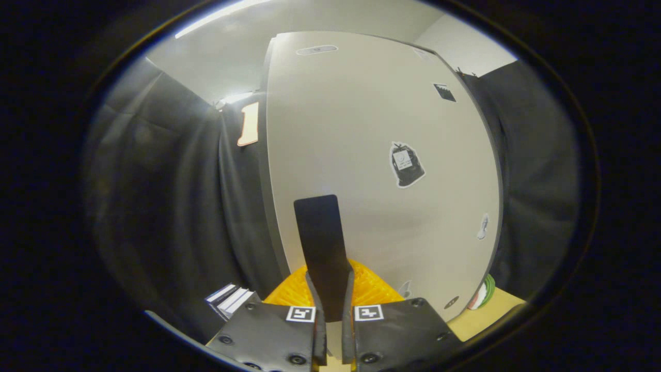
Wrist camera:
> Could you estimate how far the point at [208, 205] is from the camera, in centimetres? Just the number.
60.4
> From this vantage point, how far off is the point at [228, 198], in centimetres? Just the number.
66.3
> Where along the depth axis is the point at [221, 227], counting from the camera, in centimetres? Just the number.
63.2
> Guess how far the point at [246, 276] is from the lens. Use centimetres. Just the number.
62.9
